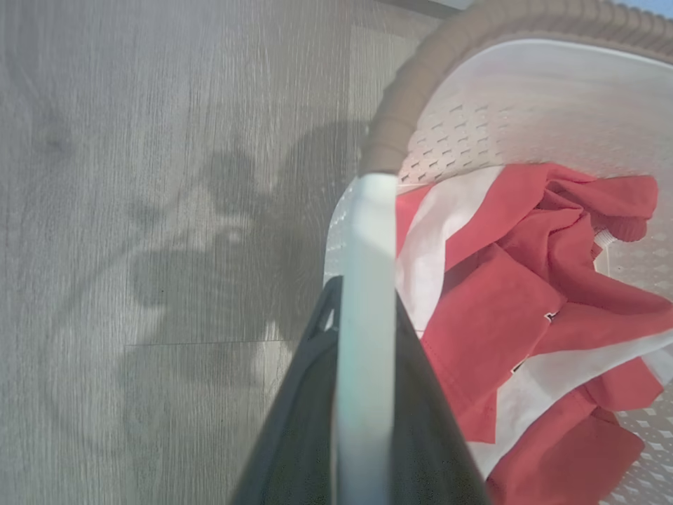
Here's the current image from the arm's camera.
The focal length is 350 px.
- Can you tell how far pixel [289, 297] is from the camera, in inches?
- Depth: 12.9 in.
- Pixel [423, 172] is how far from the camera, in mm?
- About 189 mm.
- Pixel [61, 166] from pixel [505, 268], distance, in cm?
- About 34.2 cm, straight-line.
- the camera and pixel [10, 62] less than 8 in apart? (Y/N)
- N
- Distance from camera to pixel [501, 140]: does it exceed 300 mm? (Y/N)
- N
